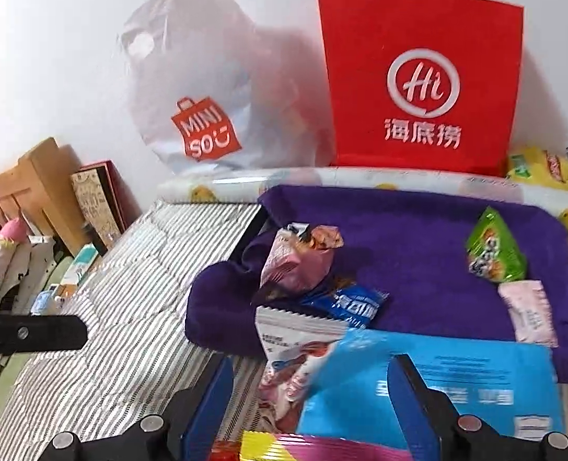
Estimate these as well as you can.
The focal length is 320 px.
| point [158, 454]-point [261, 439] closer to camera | Point [158, 454] |
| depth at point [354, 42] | 322 mm |
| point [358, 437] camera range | 131 mm |
